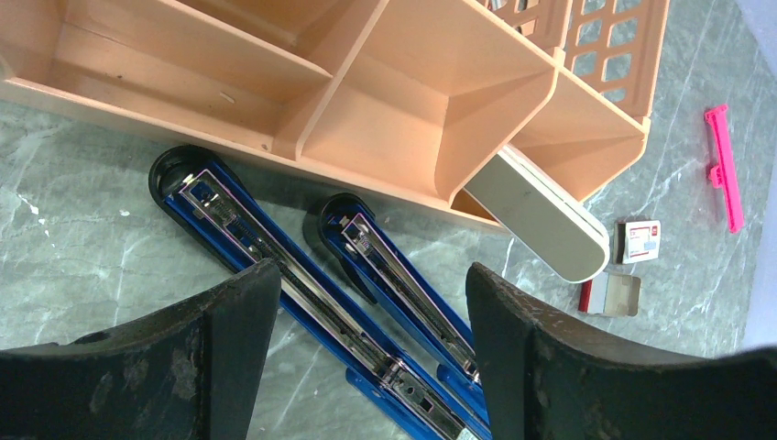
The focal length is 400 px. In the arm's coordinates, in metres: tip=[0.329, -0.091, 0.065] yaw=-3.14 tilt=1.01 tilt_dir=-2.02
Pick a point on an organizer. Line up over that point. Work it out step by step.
Organizer: pixel (367, 93)
Going straight down, the gripper lands at: (308, 254)
Offset right in the picture ~ 0.015 m
Offset up in the picture ~ 0.075 m
Picture right, in the arm's axes = (cos(yaw), sin(yaw)) = (cos(-3.14), sin(-3.14)) = (-1.000, -0.002)
Picture up, in the arm's axes = (-sin(yaw), cos(yaw)) = (0.002, -1.000)
Move = offset right * picture right + offset up * picture up = 0.015 * (-1.000, -0.002) + 0.075 * (0.002, -1.000) = (-0.015, -0.075) m
Goal = tip + move = (0.329, -0.091) + (-0.015, -0.075) = (0.314, -0.166) m
Distance to move = sqrt((-0.015)**2 + (-0.075)**2) = 0.076 m
Already lined up (within 0.02 m)? 0.076 >= 0.02, so no
